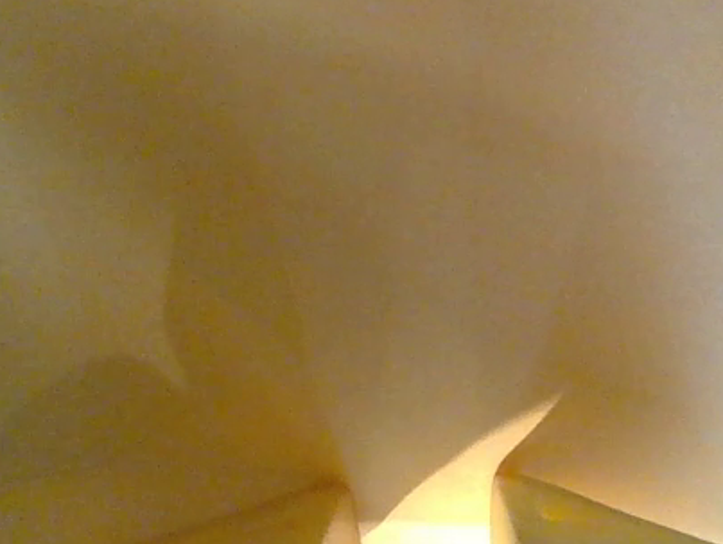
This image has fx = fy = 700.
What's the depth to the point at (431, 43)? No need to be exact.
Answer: 0.08 m, roughly.
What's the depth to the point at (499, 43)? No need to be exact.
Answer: 0.09 m, roughly.
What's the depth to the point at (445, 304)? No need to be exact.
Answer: 0.09 m, roughly.
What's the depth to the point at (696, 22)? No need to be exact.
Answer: 0.10 m, roughly.
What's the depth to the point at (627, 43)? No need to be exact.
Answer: 0.10 m, roughly.
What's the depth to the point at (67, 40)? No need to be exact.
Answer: 0.06 m, roughly.
